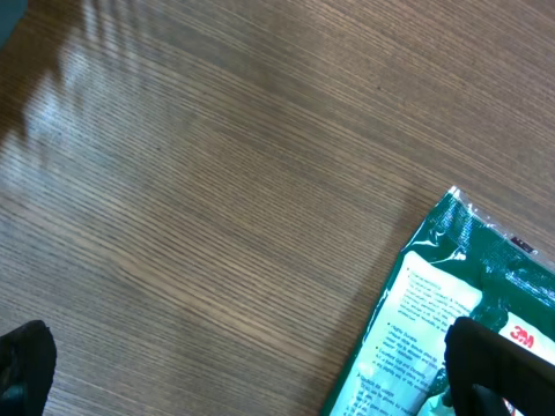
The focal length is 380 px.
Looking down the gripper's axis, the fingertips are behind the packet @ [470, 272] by 0.118 m.
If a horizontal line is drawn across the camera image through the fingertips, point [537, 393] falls below it.
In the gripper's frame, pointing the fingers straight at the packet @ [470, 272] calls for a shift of 0.134 m to the right and 0.063 m down.
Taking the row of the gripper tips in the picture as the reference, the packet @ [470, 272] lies above it.
